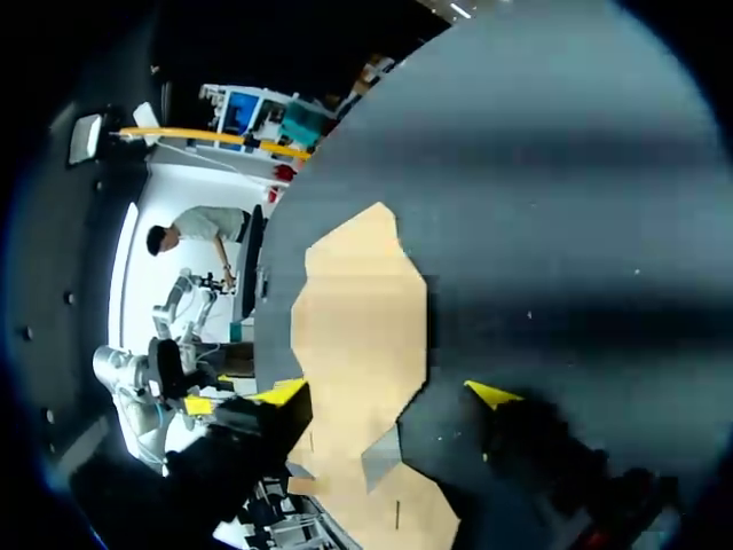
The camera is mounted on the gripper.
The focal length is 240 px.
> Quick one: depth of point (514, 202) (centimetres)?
11.3
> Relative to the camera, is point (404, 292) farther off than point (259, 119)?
no
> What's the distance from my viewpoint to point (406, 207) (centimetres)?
18.5
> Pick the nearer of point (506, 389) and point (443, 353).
point (506, 389)
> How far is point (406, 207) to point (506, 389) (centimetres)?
15.0
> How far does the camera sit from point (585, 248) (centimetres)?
8.1
